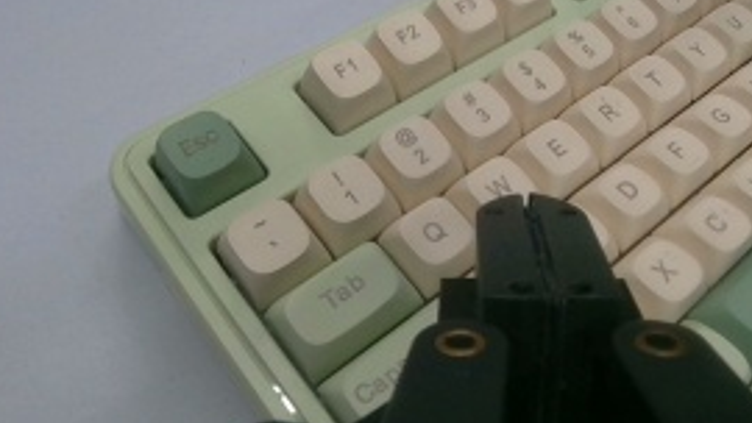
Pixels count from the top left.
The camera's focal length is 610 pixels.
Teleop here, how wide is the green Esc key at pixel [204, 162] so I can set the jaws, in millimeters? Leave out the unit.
18

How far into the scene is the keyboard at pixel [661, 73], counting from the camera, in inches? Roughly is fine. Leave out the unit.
6

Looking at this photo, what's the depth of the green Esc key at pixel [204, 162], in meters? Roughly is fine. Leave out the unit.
0.13

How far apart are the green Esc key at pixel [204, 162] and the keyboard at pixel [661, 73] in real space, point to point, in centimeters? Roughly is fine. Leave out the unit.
12

